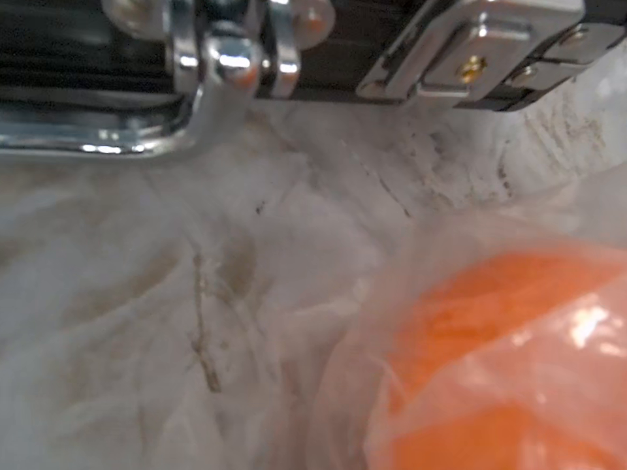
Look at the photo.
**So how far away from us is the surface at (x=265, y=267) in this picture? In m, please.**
0.105 meters

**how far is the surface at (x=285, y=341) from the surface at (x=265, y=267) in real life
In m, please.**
0.017 meters

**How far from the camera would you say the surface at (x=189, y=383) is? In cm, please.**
9.4 centimeters

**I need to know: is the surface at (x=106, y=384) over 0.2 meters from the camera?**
No

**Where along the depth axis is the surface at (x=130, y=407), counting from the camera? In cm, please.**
8.9 centimeters

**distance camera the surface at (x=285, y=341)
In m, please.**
0.102 meters

